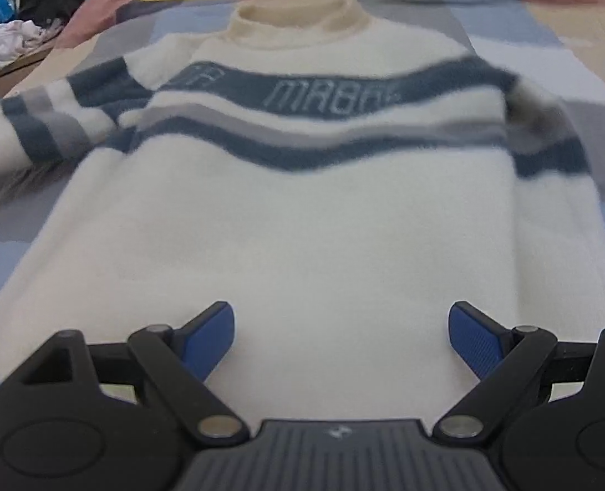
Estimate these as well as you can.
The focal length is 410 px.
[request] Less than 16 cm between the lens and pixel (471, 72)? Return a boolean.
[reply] False
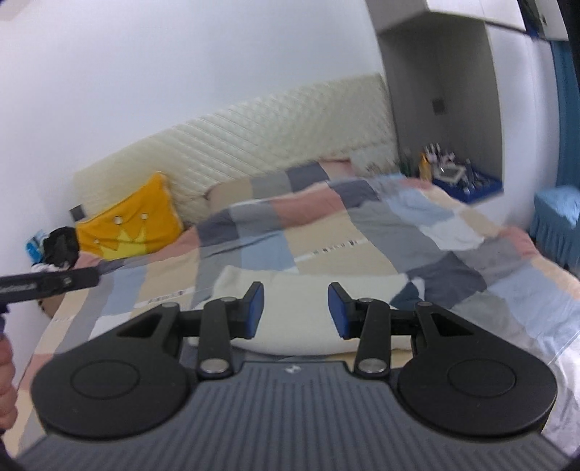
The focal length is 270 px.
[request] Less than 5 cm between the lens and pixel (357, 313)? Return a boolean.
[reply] False
